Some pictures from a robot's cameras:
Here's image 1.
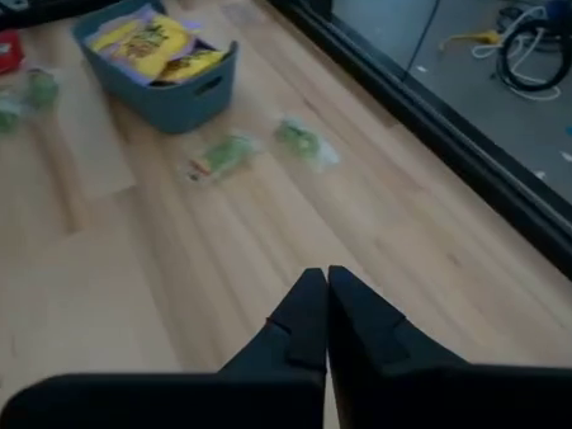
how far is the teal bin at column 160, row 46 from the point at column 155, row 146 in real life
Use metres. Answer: Around 0.090 metres
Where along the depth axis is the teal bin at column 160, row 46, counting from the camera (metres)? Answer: Around 0.367 metres
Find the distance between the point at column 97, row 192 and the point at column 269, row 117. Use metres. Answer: Around 0.174 metres
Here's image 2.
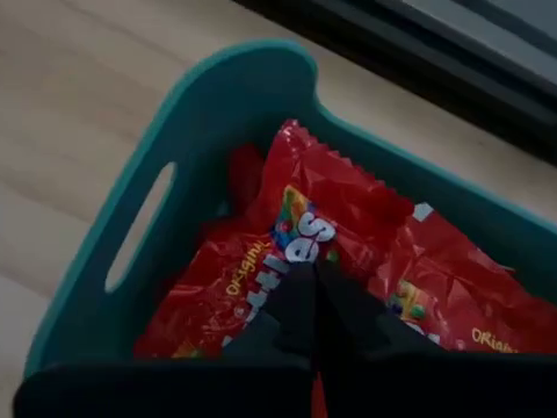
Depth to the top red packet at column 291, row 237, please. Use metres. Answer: Around 0.100 metres
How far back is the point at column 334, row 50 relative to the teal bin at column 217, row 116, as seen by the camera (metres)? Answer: Around 0.058 metres
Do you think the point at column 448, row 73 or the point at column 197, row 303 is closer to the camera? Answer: The point at column 197, row 303
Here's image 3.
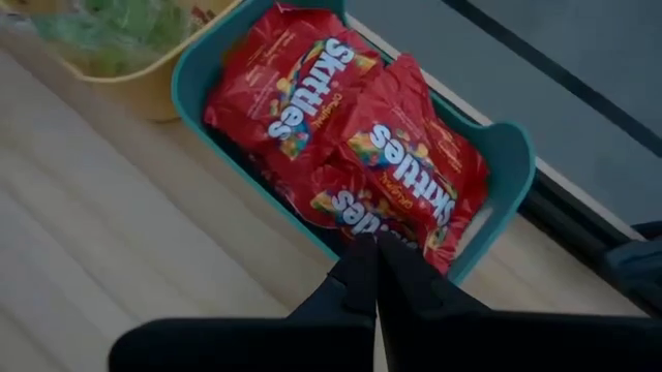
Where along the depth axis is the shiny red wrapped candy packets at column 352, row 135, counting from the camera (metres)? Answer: Around 0.138 metres
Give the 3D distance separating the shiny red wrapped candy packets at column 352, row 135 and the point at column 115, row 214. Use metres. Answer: Around 0.143 metres
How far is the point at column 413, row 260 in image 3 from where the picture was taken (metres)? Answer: Around 0.081 metres
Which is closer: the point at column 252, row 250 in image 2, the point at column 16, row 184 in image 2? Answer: The point at column 252, row 250 in image 2
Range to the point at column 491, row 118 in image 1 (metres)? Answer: Around 1.702 metres
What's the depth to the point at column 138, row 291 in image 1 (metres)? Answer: Around 0.287 metres
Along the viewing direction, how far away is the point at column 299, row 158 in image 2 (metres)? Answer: Around 0.104 metres
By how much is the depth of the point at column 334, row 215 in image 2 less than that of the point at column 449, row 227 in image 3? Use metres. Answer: 0.048 metres
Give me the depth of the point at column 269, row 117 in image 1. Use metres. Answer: Around 0.405 metres
